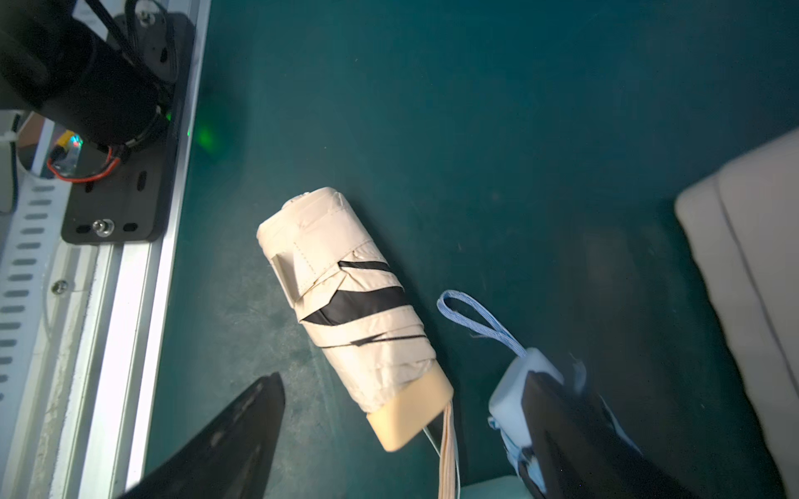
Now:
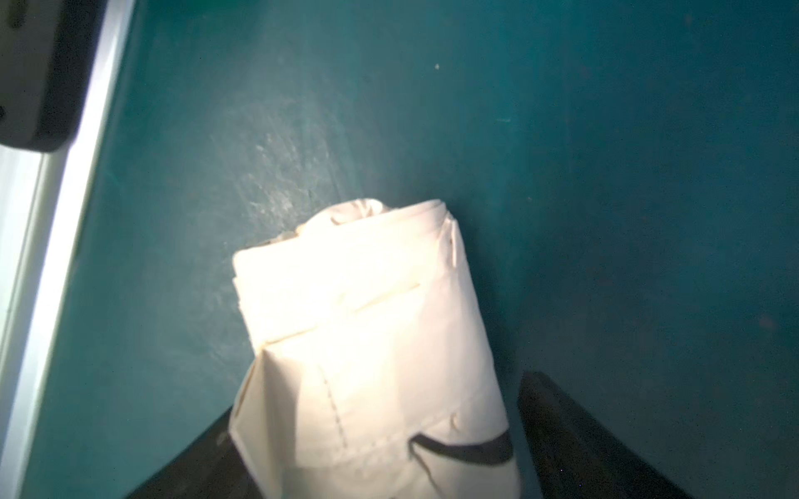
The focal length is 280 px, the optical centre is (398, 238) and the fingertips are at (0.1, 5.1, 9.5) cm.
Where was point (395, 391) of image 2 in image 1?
[328, 249]
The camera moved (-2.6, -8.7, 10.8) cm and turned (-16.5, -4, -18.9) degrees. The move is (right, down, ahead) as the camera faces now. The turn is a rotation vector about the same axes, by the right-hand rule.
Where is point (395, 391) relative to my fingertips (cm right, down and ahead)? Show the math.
Match in image 1: (328, 249)
Lens distortion: small
With the camera's turn undone = (328, 249) rotated by (16.5, 4, 18.9) degrees = (359, 148)
Disparity in y = 148 − 391 = -243 px
Pixels from centre = 148 − 238 = -90 px
Depth = (focal length × move down − pixels from centre × move ahead) / disparity = (280 × (-8.7) − (-90) × 10.8) / (-243) = (-2436 − (-972)) / (-243) = -1464 / (-243) = 6.0 cm
Right of the camera ≈ -0.1 cm
Down from the camera ≈ 3.1 cm
From the fingertips = (right, down, depth) − fingertips = (-0.1, 3.1, 6.0) − (0.1, 5.1, 9.5) = (-0.2, -2.0, -3.5) cm
If I closed now, would that point be between the fingertips? no
